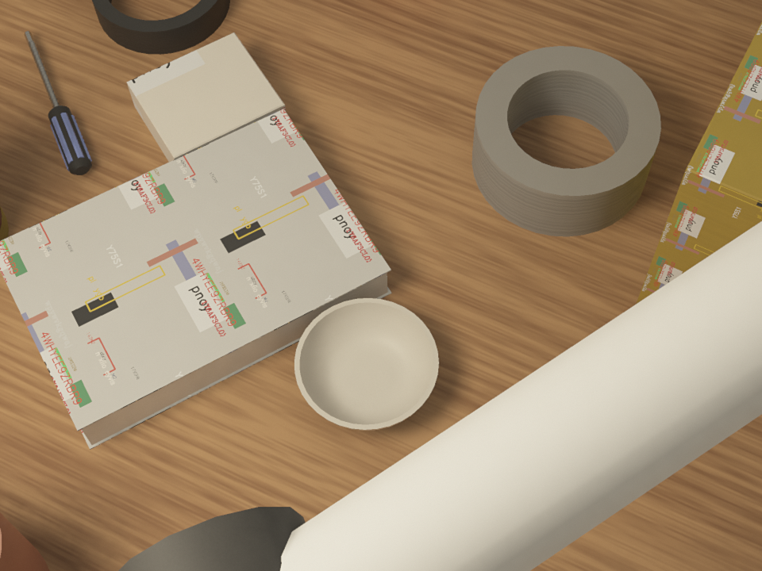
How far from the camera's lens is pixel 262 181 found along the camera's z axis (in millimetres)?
742

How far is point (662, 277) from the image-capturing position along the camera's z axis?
0.649m

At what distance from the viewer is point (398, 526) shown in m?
0.329

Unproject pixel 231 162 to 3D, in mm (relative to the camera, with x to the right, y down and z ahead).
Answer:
(-95, -78, 749)

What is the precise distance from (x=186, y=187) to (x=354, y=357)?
0.152 meters

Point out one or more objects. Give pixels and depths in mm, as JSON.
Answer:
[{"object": "box", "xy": [203, 97], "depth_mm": 776}, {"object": "bowl", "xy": [366, 364], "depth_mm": 710}]

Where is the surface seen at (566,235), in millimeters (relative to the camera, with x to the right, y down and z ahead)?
(118, -32, 753)

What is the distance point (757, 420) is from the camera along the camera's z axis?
693 millimetres

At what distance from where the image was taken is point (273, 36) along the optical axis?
83.7 cm

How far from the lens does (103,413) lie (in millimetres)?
669

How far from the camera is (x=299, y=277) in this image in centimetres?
70.9

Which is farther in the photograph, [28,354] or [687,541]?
[28,354]

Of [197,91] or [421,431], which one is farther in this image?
[197,91]

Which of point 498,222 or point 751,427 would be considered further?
point 498,222

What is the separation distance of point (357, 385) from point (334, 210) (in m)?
0.110

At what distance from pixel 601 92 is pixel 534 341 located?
171 mm

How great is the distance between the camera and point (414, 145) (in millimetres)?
790

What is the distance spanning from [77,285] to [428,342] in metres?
0.213
